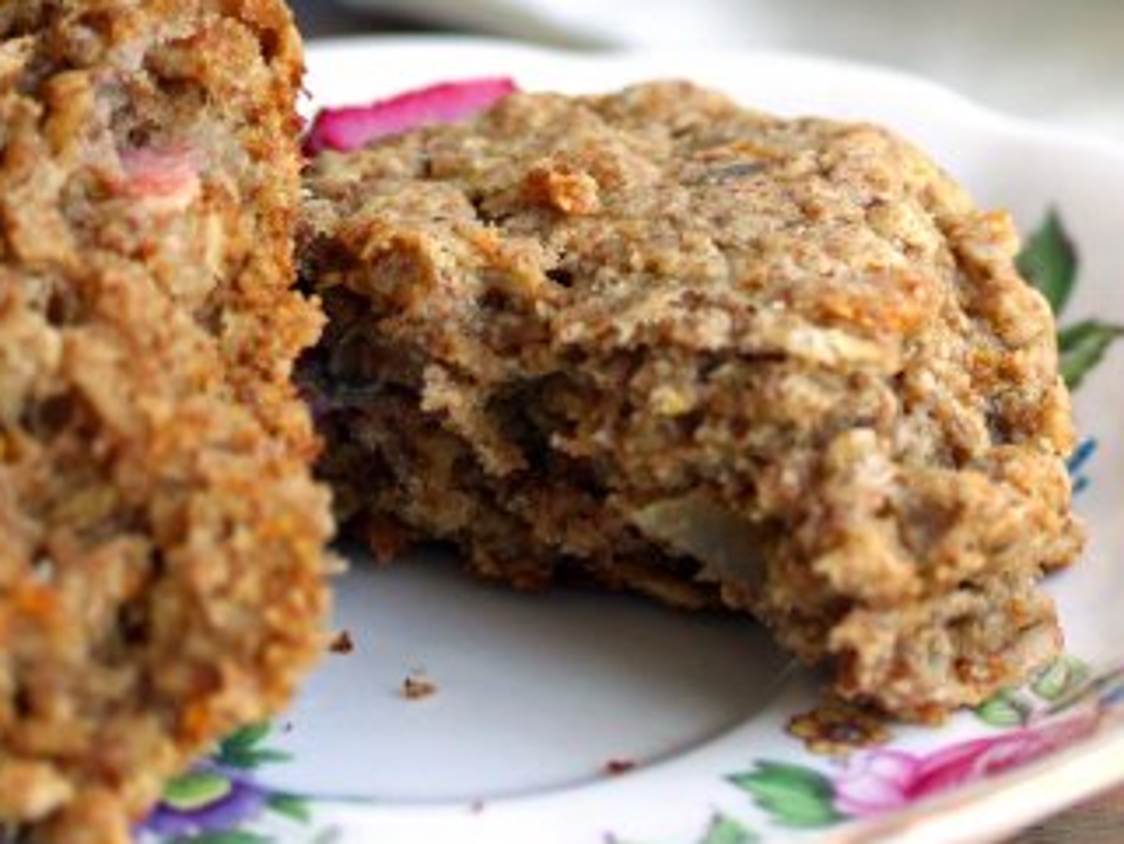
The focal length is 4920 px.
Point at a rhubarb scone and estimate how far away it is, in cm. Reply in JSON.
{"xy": [702, 379], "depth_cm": 39.4}
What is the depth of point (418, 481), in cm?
41.3
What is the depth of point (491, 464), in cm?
40.8
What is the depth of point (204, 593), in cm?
36.7
